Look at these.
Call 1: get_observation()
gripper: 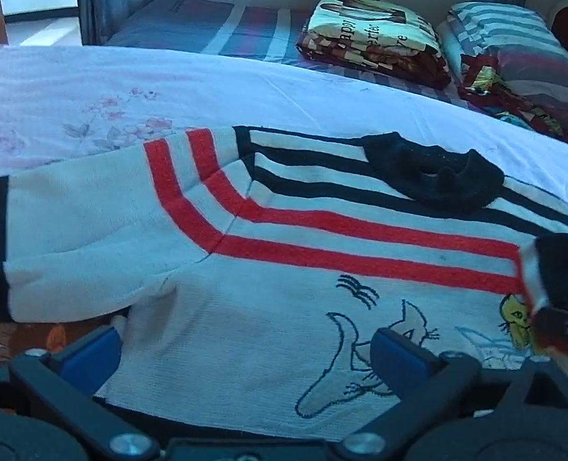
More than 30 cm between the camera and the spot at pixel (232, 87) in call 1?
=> Yes.
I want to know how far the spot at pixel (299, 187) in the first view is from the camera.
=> 33.6 cm.
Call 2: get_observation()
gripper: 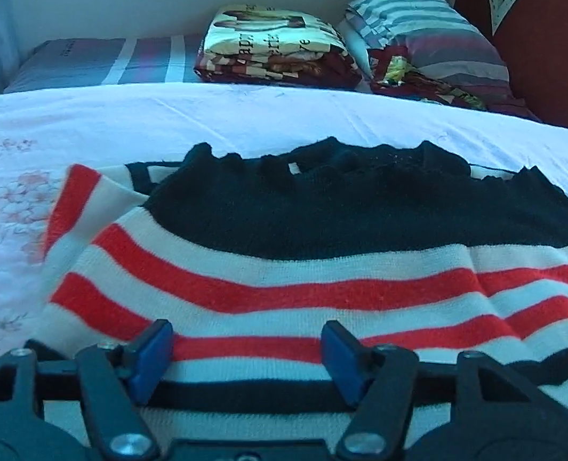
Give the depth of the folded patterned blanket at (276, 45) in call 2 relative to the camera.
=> 112.3 cm.
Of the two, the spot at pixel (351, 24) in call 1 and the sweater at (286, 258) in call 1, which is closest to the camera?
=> The sweater at (286, 258) in call 1.
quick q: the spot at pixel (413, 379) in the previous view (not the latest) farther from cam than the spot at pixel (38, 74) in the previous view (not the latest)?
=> No.
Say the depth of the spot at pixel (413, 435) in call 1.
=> 6.4 cm.
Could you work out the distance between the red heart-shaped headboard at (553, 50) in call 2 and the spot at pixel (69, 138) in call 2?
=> 163.3 cm.
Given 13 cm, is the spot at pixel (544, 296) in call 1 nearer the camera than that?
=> No.
